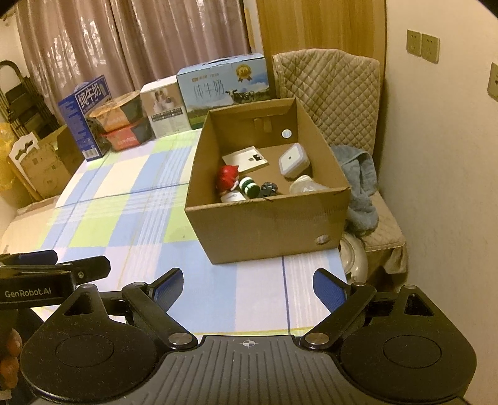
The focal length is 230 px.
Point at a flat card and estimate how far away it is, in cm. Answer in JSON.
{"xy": [245, 158], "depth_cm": 56.3}
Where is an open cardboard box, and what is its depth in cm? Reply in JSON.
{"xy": [267, 227], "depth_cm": 31.0}
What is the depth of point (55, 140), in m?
0.969
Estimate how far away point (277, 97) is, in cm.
78.0
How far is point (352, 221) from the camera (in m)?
0.727
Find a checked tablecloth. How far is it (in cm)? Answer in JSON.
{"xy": [130, 199], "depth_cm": 53.9}
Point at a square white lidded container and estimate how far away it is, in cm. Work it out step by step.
Position in the image: (293, 159)
Opposite edges: (281, 174), (304, 150)
Apparent size = sqrt((304 - 281)^2 + (174 - 150)^2) = 33 px
Real size ≈ 6.9 cm
Depth = focal length * real size / apparent size = 230 * 6.9 / 33 = 48.1 cm
